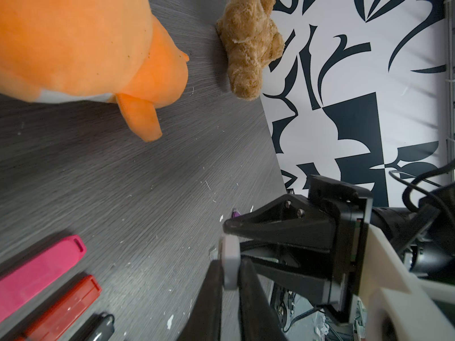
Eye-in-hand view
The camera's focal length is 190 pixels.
to reach the orange plush seen at (47, 51) do the jaws go right? Return a boolean. Answer: False
Which way, up or down in its own camera frame, should the end effector shift to point directly at the orange plush seen at (47, 51)? Tell me briefly. Answer: Move up in the image.
